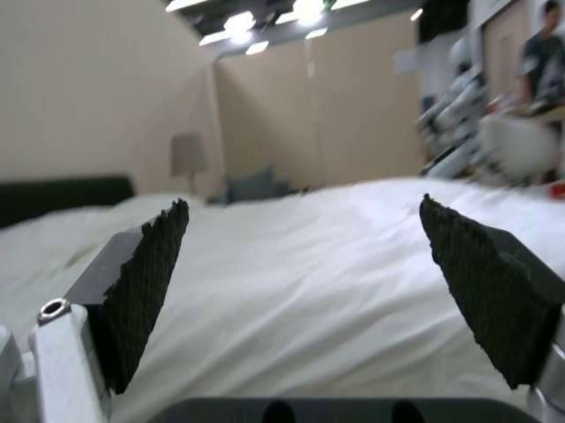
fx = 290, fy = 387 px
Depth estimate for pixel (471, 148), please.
214 cm

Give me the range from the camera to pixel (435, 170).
228 cm

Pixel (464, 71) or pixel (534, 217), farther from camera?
pixel (464, 71)

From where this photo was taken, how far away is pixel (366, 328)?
42 cm

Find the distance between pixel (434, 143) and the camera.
250 cm

